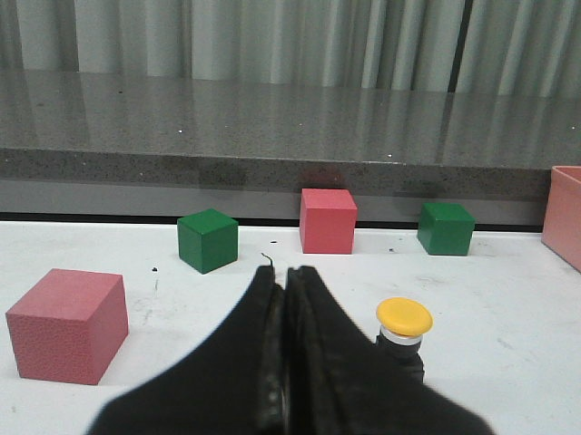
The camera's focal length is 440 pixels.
[request] The pink bin at (561, 231) would fall on which page of a book spread, left or right, if the image is printed as-is?
[reply] right
[request] Which way should a wrist camera swing, left or right, to re-center its view from the green cube at (206, 233) to the pink cube at (67, 325)?
[reply] left
[request] If a robot sorting these two by position mixed up its rule and ordered them left-to-right instead of right-to-left, which comes first, the pink cube at (67, 325) or the yellow-capped button at (404, 316)?
[reply] the pink cube
[request] Suppose a sound pulse were emitted from the camera. Which would it hit later, the green cube at (206, 233) or the yellow-capped button at (404, 316)?
[reply] the green cube
[request] If the yellow-capped button at (404, 316) were pushed sideways toward the image's nearest edge, would it go left or right?
[reply] right
[request] Cutting the print down the middle and keeping only the right piece, would you still have most of the pink bin at (561, 231)?
[reply] yes
